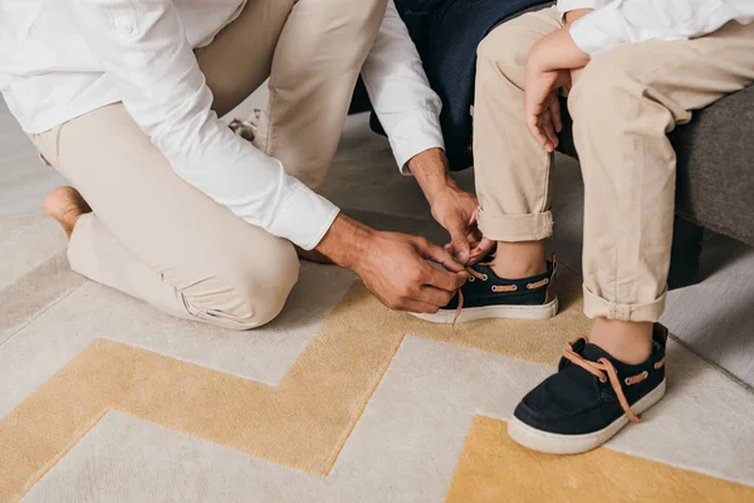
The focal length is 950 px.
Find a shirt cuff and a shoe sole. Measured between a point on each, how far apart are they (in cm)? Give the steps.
Shirt cuff: at (303, 216), depth ≈ 146.7 cm
Shoe sole: at (577, 440), depth ≈ 130.5 cm
Offset across the image ≈ 49.7 cm
Depth offset = 146.7 − 130.5 = 16.2 cm
Distance = √(offset across the image² + depth offset²) = √(49.7² + 16.2²) = 52.3 cm
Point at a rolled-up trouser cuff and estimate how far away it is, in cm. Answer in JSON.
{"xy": [622, 309], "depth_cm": 128.0}
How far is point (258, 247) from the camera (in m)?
1.55
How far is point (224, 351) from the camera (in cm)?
156.6
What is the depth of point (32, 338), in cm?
163.7
